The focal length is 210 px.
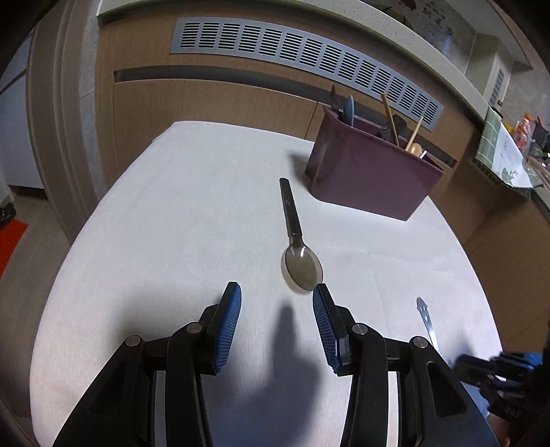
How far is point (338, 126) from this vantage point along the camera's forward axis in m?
0.199

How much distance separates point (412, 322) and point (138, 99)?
582 mm

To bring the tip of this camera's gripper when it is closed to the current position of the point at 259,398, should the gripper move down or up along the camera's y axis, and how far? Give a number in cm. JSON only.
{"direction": "down", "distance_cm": 7.0}

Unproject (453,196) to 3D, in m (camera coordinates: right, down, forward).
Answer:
(0.572, -0.117, 0.496)

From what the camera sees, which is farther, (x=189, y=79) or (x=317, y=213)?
(x=189, y=79)

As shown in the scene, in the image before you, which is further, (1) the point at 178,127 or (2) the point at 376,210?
(1) the point at 178,127

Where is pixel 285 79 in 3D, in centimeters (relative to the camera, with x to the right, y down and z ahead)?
(1.9, -28.4, 32.0)

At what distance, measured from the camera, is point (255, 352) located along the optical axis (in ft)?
0.412

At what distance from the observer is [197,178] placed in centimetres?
23.6

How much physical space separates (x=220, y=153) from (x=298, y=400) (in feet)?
1.005

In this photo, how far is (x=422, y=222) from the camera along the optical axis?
1.030 feet

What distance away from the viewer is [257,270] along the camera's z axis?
17.2 centimetres

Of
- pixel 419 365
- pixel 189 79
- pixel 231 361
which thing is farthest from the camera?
pixel 189 79

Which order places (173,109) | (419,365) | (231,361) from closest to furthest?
(419,365) → (231,361) → (173,109)

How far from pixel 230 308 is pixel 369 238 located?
0.657 ft

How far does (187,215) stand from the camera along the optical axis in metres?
0.193

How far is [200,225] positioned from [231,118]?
0.935 feet

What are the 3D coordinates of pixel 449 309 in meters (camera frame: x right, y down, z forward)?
(0.225, 0.100, 0.190)

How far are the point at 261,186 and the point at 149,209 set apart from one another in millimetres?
133

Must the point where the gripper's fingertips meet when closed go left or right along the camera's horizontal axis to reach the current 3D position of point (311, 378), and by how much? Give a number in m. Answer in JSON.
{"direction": "right", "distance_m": 0.025}

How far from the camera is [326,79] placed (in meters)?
0.314

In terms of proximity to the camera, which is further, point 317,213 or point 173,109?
point 173,109

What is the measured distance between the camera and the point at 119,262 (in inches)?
5.46

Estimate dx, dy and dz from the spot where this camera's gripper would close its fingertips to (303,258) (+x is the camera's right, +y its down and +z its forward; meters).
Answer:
(0.025, -0.011, 0.062)

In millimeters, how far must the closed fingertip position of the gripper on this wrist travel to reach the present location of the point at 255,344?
44

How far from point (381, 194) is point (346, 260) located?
117 millimetres

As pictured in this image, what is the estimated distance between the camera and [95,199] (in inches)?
15.64
